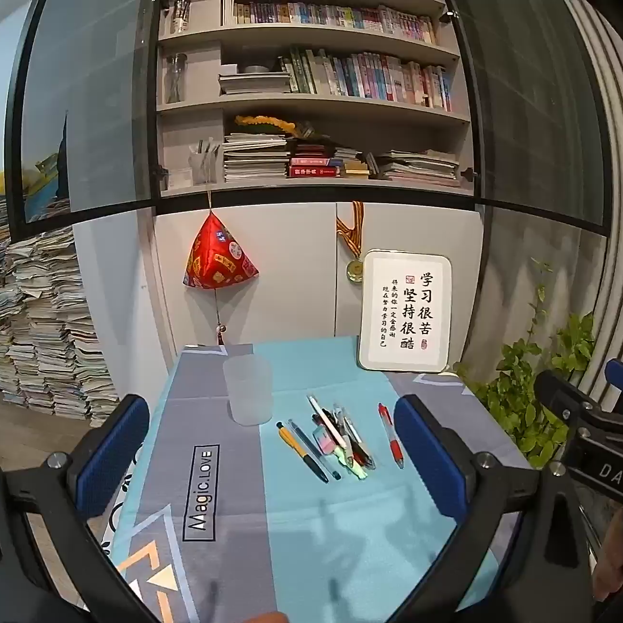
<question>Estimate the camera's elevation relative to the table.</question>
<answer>It's 339 millimeters up.</answer>
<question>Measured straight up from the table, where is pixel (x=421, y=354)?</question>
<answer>It's 36 millimeters up.</answer>
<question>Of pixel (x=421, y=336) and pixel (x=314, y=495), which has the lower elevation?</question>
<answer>It's pixel (x=314, y=495).</answer>
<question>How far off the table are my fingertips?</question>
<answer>The drop is 255 millimeters.</answer>
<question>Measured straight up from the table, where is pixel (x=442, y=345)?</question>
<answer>Its height is 55 millimeters.</answer>
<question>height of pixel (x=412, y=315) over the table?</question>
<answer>Its height is 106 millimeters.</answer>
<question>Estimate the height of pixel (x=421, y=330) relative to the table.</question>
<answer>It's 80 millimeters up.</answer>
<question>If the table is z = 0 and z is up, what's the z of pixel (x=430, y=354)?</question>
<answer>It's 37 millimeters up.</answer>
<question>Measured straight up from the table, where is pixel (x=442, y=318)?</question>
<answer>Its height is 104 millimeters.</answer>
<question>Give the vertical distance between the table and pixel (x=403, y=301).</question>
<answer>It's 132 millimeters up.</answer>
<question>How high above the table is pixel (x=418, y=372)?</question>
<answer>Its height is 0 millimeters.</answer>
